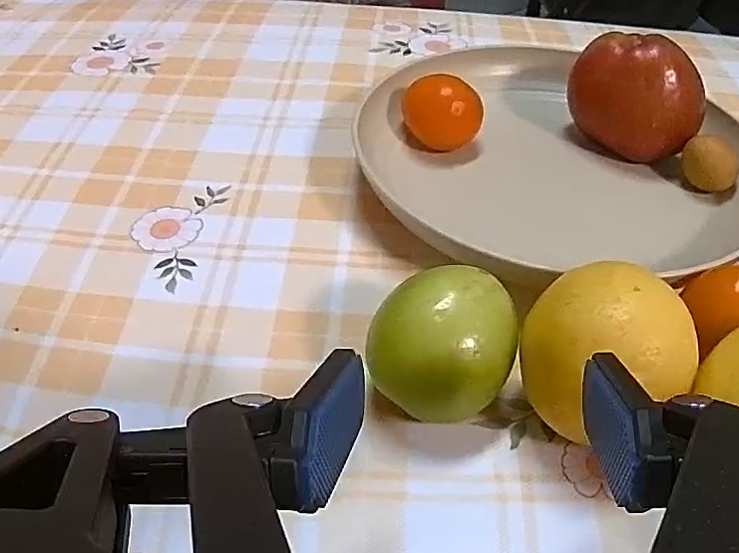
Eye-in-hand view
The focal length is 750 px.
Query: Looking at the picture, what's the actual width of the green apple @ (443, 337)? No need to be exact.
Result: 43mm
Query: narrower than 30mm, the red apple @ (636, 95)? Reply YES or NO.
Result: NO
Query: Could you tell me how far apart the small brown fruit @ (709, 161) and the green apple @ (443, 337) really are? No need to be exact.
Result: 184mm
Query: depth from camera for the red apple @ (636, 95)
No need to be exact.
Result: 343mm
